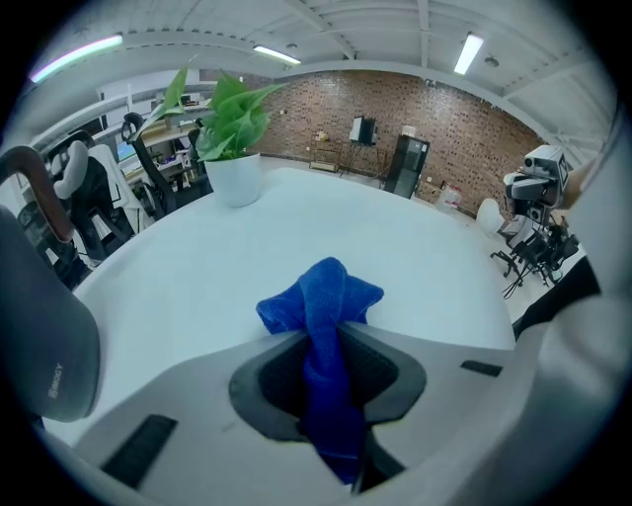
Let me know whether the point at (x=200, y=186) is farther from the camera than 200 centimeters. (Y/N) -> N.
Quick one: depth of the point at (x=357, y=123)? (Unit: centimeters) Just the number. -> 216.1
Judging from the image, how far is the point at (x=322, y=210) from the point at (x=282, y=195)? (Unit: centimeters) Just the number. -> 9.9
